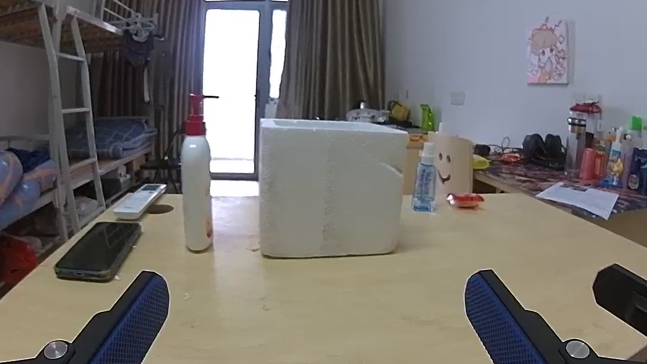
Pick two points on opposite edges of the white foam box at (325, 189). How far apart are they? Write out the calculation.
True size: about 17.5 cm
Endpoints: (260, 187), (402, 192)
Size in the image = sqrt((402 - 260)^2 + (192 - 187)^2) = 142 px
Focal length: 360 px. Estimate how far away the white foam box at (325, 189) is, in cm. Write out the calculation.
Depth = focal length * true size / size in the image = 360 * 17.5 / 142 = 44.4 cm
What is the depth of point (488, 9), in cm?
182.6
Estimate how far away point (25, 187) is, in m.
1.263
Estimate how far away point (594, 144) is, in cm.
103.0
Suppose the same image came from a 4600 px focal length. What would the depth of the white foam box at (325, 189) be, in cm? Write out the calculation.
Depth = focal length * true size / size in the image = 4600 * 17.5 / 142 = 566.9 cm
